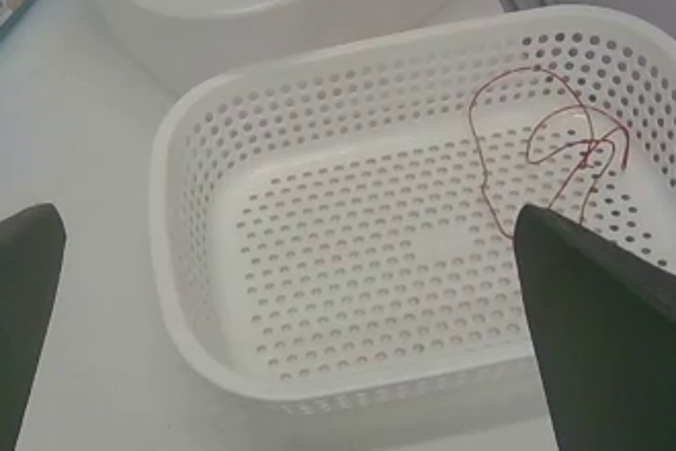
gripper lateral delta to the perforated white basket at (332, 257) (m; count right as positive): +0.032
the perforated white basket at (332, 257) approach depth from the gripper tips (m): 0.196
